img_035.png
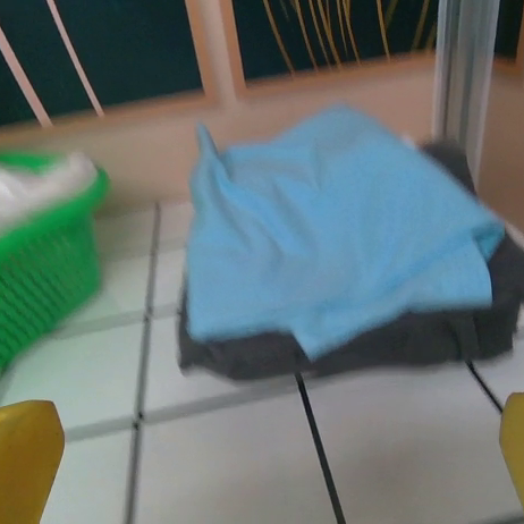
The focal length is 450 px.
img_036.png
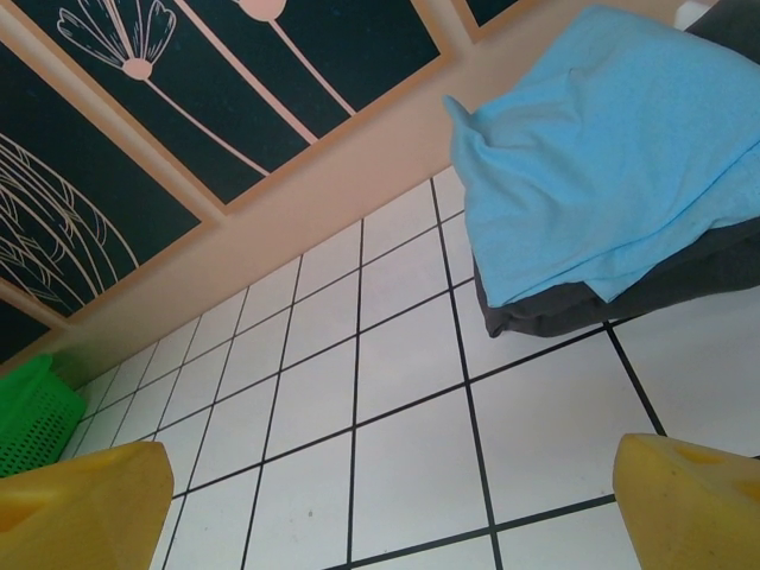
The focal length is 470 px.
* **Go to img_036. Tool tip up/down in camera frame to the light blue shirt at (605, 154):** up
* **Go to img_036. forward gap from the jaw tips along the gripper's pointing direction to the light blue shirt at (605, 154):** 244 millimeters
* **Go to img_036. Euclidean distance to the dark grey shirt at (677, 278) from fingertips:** 241 millimeters
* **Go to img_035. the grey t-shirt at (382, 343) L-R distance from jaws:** right: 63 millimeters
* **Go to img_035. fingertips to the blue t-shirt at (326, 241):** 214 millimeters
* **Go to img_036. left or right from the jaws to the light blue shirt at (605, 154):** right
